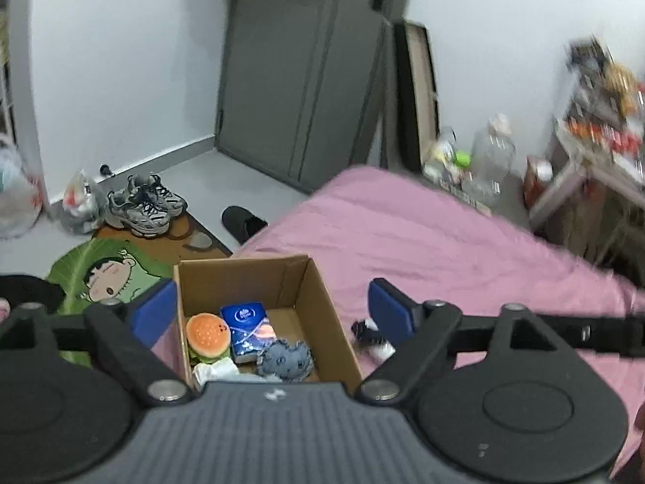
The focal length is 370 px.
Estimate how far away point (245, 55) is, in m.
1.528
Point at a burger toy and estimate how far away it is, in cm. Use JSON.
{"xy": [208, 336], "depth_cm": 36.8}
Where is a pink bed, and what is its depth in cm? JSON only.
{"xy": [450, 243], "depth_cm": 61.9}
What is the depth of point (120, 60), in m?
1.156
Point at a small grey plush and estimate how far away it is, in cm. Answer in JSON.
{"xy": [285, 360], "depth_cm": 36.0}
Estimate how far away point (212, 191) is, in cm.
149.9
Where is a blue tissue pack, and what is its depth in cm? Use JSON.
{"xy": [247, 331], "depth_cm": 38.6}
